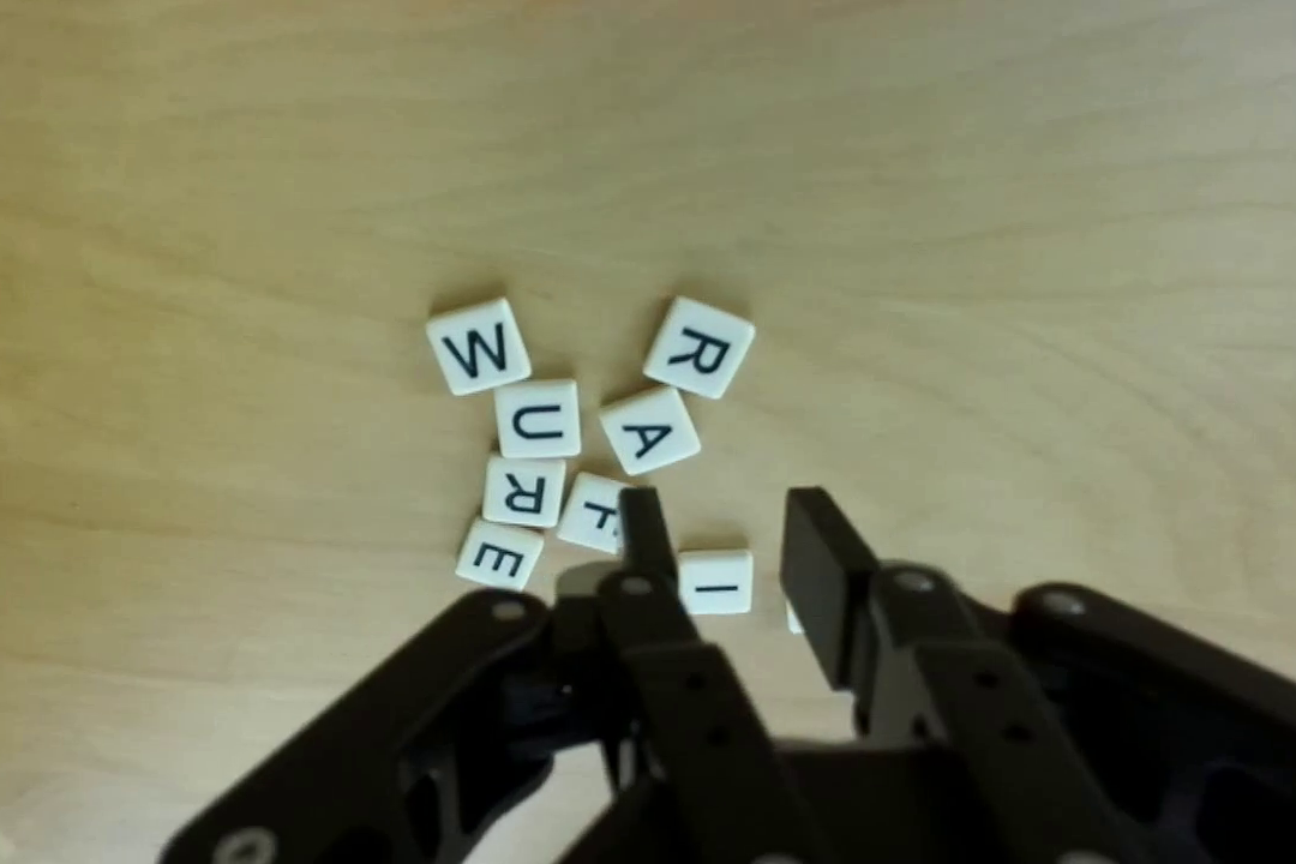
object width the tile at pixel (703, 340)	1.9 centimetres.
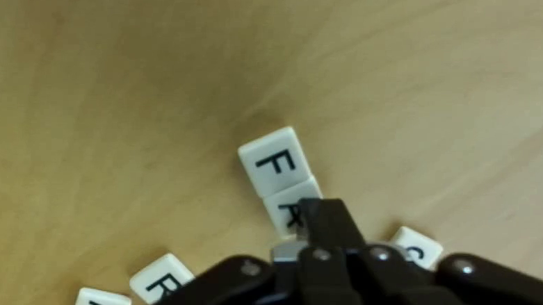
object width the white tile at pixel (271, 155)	1.8 centimetres.
